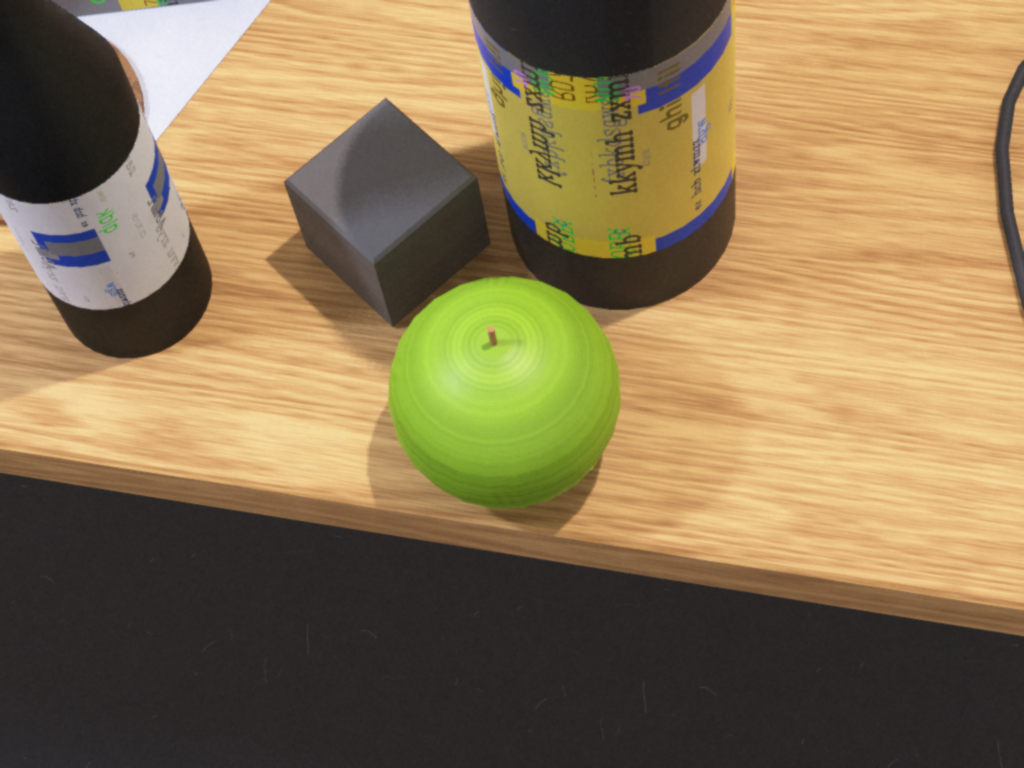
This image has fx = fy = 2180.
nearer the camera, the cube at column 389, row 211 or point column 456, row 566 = The cube at column 389, row 211
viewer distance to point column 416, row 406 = 75 centimeters
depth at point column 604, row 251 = 79 centimeters
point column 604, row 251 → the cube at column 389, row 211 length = 8 centimeters
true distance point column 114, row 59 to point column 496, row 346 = 16 centimeters
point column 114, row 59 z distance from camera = 72 centimeters
